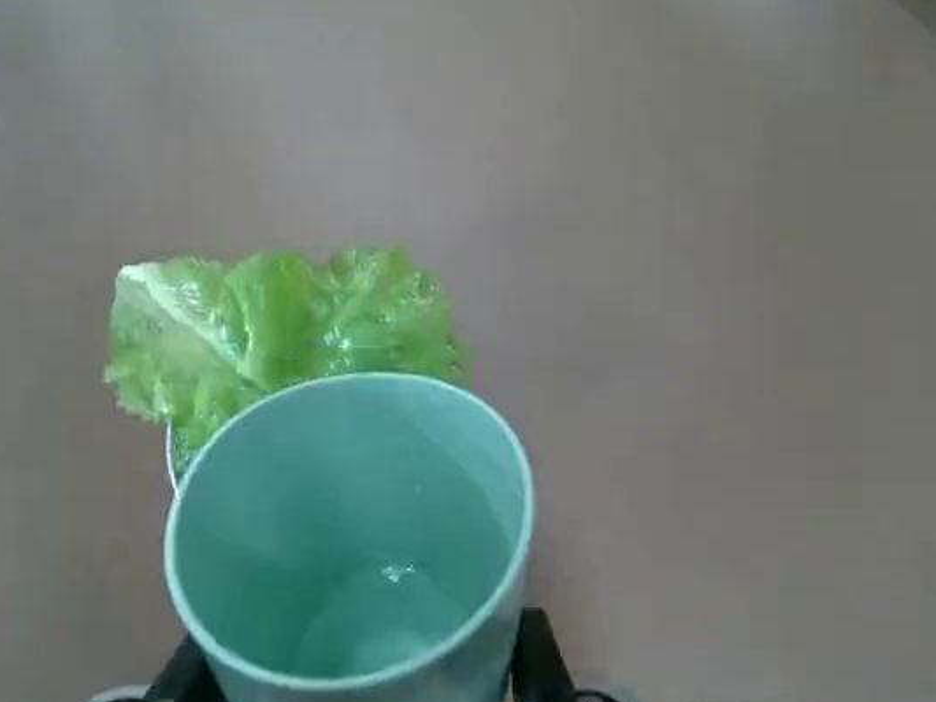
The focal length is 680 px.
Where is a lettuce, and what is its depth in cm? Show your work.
Position in the image: (211, 336)
Edge pixels: (108, 382), (432, 281)
Size in pixels = sqrt((432 - 108)^2 + (382 - 281)^2) = 339 px
Physical size ≈ 14.2 cm
Depth = focal length * physical size / size in pixels = 680 * 14.2 / 339 = 28.5 cm
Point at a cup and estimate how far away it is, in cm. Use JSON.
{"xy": [352, 522], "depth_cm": 16.9}
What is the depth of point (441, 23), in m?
0.409
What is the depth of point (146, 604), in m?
0.304
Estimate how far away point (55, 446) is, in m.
0.346
